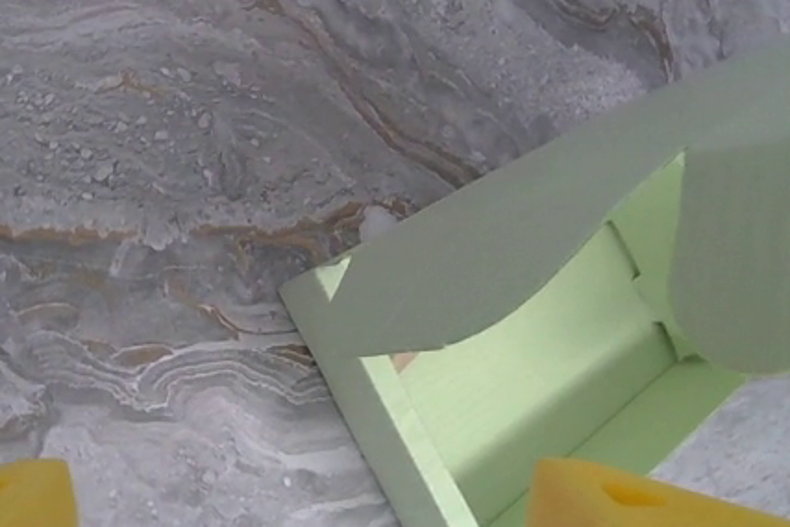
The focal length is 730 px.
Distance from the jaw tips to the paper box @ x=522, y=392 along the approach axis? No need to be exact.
14 cm
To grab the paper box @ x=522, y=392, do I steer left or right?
right
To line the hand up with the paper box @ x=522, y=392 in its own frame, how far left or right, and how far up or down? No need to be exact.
right 8 cm and down 9 cm
